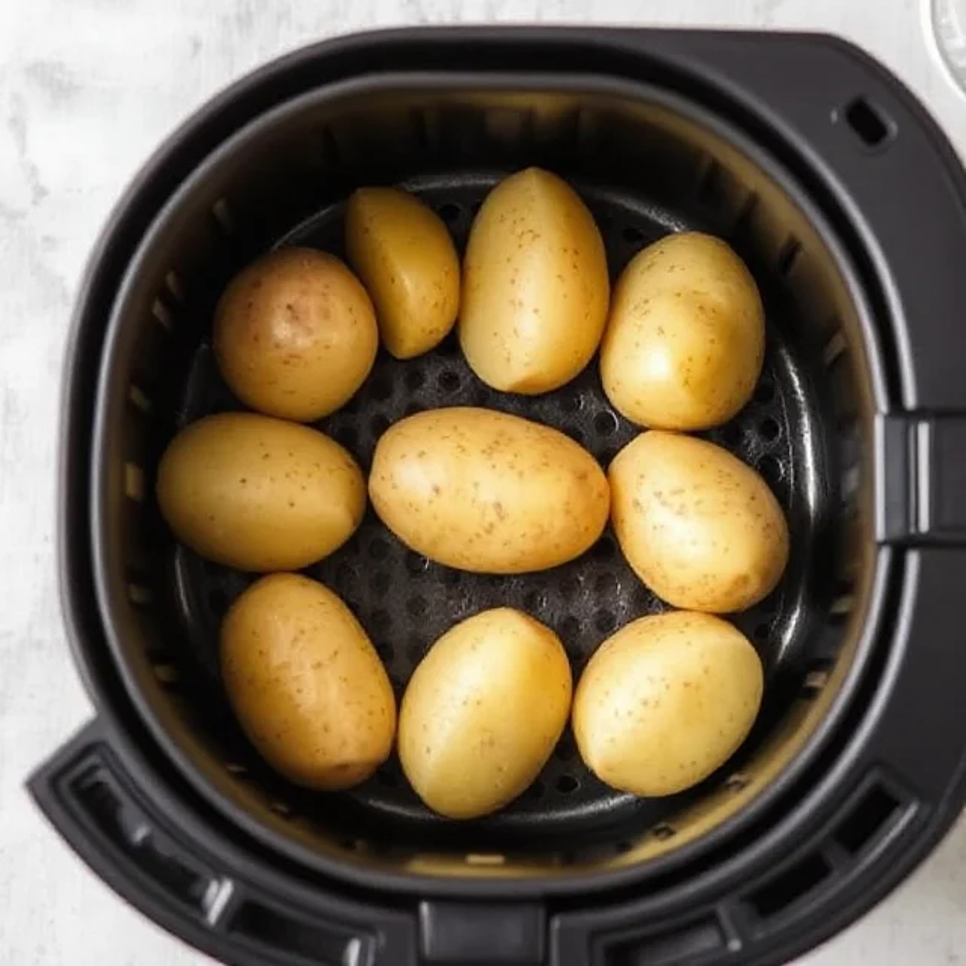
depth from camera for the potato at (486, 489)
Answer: 75.7 centimetres
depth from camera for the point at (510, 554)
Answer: 76.8 centimetres
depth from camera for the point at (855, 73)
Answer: 70.9 centimetres
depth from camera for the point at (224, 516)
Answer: 76.4 centimetres
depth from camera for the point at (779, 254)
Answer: 78.0 centimetres
